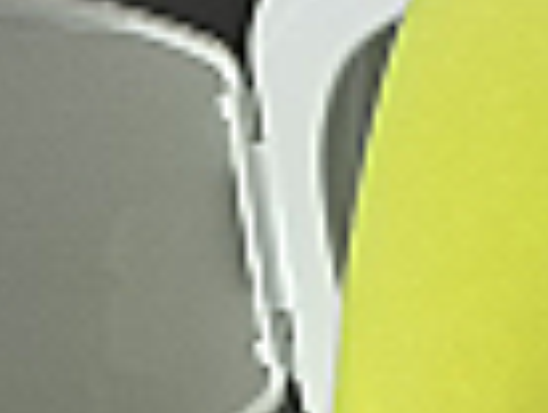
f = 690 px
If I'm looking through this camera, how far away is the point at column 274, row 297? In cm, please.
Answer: 51.4 cm or so.
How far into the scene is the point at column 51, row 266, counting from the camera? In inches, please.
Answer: Looks like 20.3 in.
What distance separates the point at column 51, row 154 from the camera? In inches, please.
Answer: That's 20.6 in.
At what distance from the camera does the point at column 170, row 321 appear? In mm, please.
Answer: Close to 524 mm.
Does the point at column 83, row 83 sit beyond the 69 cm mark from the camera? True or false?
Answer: false
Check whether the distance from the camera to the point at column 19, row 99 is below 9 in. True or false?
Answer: false
